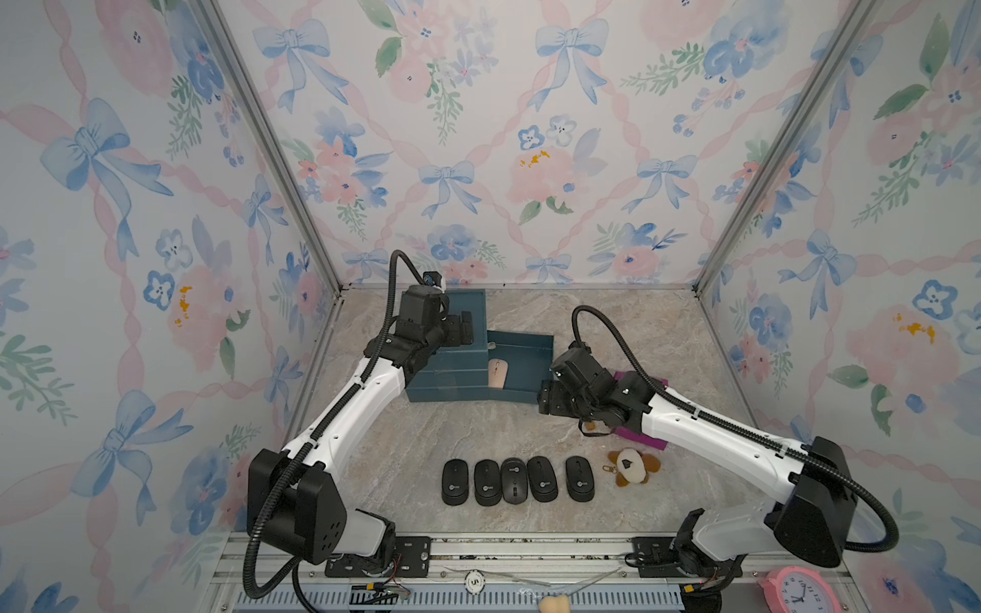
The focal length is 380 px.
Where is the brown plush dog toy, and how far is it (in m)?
(630, 466), 0.847 m
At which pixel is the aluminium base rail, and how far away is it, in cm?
(380, 575), 72.6 cm
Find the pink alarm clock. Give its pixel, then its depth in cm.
(790, 588), 70.7 cm
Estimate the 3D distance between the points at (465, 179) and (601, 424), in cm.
71.5
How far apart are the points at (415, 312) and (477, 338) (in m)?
0.24
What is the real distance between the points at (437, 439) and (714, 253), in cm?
97.0
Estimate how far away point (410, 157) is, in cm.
95.3
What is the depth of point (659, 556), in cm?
75.3
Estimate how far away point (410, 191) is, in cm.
101.7
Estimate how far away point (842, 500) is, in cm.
44.5
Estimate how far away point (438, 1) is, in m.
0.73
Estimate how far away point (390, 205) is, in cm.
104.7
